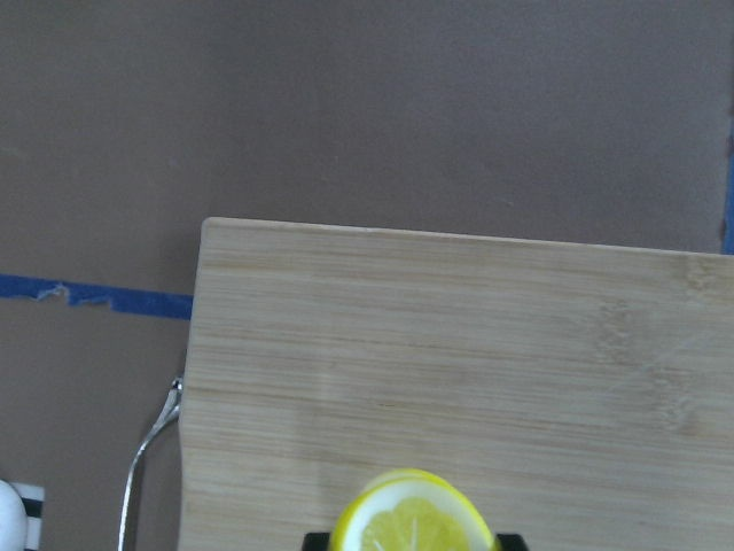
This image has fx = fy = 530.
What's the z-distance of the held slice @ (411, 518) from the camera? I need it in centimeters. ~15.4 cm.
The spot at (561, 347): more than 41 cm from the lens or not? No.
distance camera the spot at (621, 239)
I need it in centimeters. ~21.2 cm.
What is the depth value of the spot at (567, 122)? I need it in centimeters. ~21.7 cm.
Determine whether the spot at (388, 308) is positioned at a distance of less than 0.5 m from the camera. Yes.
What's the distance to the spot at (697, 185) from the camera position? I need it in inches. ~8.3 in.
